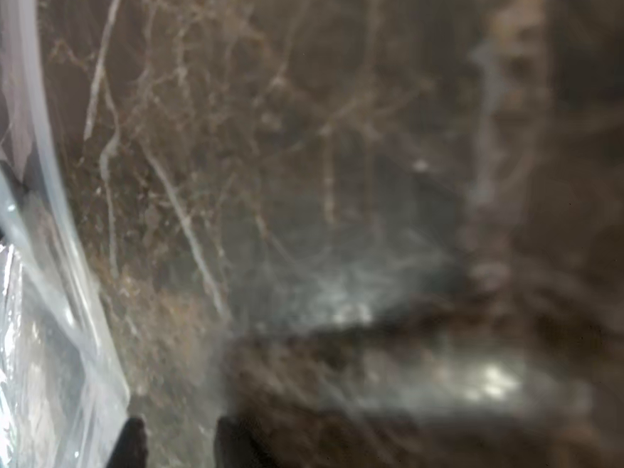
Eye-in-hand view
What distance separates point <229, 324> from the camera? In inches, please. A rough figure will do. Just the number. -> 4
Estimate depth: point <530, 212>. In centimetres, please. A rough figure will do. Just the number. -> 6
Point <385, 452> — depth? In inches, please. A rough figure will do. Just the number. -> 3
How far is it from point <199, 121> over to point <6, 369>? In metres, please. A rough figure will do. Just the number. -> 0.16
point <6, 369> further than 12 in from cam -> No.
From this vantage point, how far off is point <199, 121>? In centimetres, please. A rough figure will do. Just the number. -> 8
